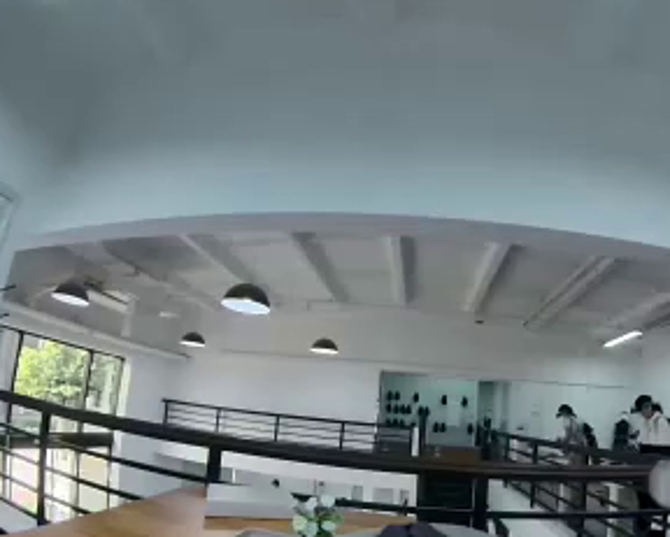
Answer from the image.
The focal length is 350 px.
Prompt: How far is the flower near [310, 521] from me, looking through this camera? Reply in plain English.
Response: That's 0.73 m.

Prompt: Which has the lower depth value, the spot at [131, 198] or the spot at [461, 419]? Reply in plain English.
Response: The spot at [131, 198].

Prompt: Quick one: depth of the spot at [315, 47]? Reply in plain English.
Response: Approximately 2.65 m.

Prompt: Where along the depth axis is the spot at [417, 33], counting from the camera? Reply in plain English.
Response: 2.51 m or so.

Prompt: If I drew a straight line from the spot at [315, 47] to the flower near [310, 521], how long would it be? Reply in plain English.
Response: It's about 3.01 m.

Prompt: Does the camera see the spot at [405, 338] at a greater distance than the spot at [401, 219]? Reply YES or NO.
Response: YES

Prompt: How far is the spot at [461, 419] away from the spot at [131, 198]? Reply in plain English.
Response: Around 7.42 m.

